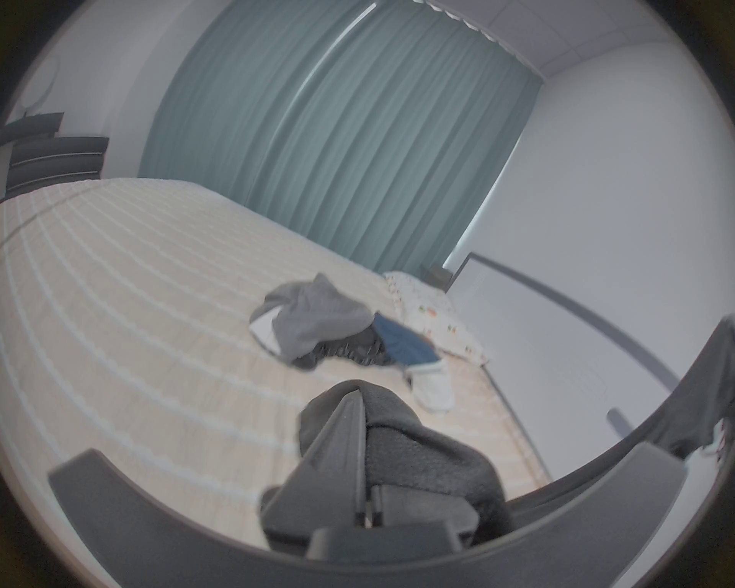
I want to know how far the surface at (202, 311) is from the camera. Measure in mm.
325
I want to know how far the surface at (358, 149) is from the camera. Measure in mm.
1275
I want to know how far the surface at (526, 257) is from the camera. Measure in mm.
811
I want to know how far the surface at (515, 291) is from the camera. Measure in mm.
783
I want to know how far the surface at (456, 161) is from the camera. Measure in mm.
1304
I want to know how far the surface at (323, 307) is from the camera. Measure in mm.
392
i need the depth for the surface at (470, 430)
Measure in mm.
419
